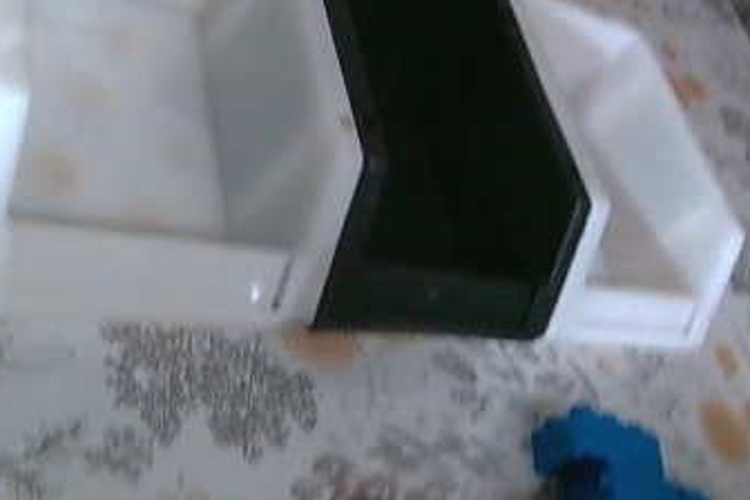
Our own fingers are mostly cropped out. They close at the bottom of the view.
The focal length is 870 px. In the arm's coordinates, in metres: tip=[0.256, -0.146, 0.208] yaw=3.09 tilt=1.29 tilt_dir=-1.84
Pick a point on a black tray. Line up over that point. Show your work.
Black tray: at (438, 161)
Spot straight below the gripper: below the picture
Error right in the picture ≈ 0.157 m
Error up in the picture ≈ 0.272 m
Picture right, in the arm's axes = (cos(yaw), sin(yaw)) = (cos(3.09), sin(3.09)) = (-0.999, 0.052)
Picture up, in the arm's axes = (-sin(yaw), cos(yaw)) = (-0.052, -0.999)
Move = error right · picture right + error up · picture up = 0.157 · (-0.999, 0.052) + 0.272 · (-0.052, -0.999) = (-0.171, -0.264) m
Target = tip + move = (0.256, -0.146) + (-0.171, -0.264) = (0.085, -0.410) m
Distance to move = √((-0.171)² + (-0.264)²) = 0.315 m
Lined up to begin with (within 0.02 m)? 0.315 ≥ 0.02, so no
